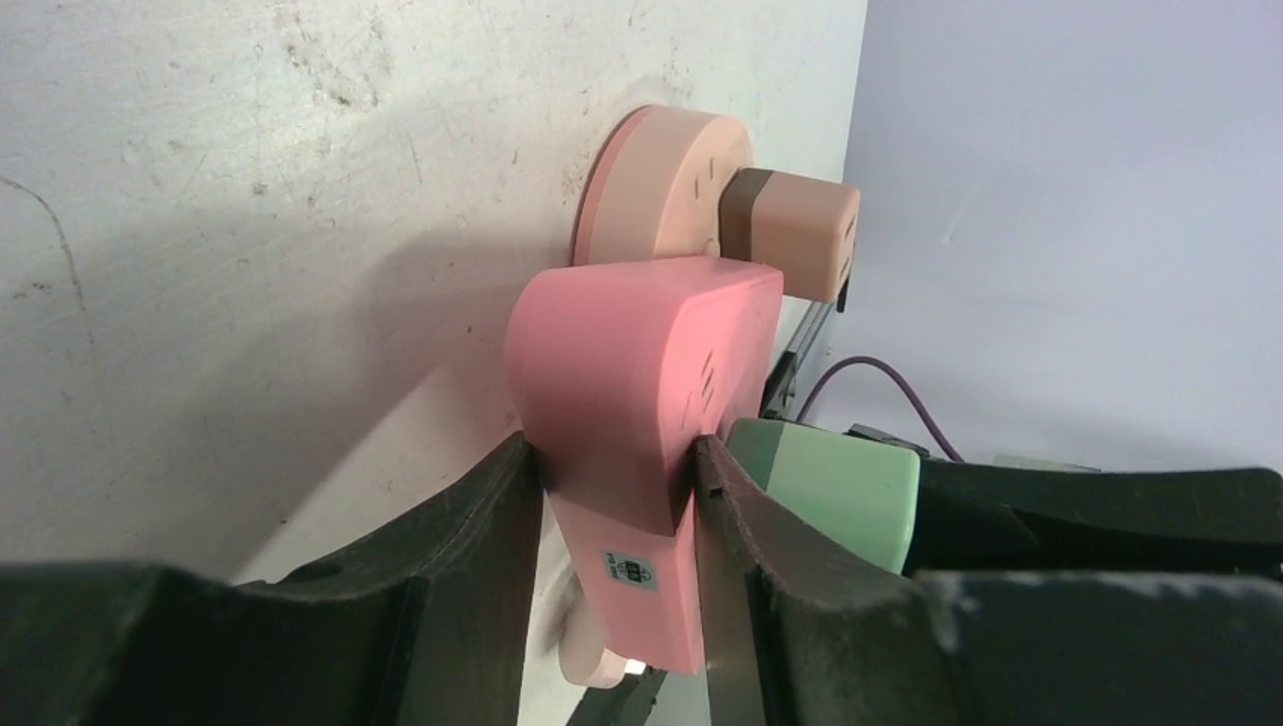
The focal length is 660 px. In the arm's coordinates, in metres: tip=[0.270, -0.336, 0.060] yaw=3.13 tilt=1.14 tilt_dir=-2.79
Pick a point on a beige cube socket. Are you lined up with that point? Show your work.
Beige cube socket: pixel (785, 212)
Where the gripper would land if it went straight down: (440, 388)
Offset right in the picture ≈ 0.119 m
Offset up in the picture ≈ 0.019 m
Picture right, in the arm's axes = (cos(yaw), sin(yaw)) = (cos(3.13), sin(3.13)) = (-1.000, 0.012)
Picture up, in the arm's axes = (-sin(yaw), cos(yaw)) = (-0.012, -1.000)
Move = offset right * picture right + offset up * picture up = 0.119 * (-1.000, 0.012) + 0.019 * (-0.012, -1.000) = (-0.119, -0.018) m
Goal = tip + move = (0.270, -0.336) + (-0.119, -0.018) = (0.151, -0.354) m
Length of the move = sqrt((-0.119)^2 + (-0.018)^2) = 0.120 m
Lined up (within 0.02 m)? 0.120 >= 0.02, so no
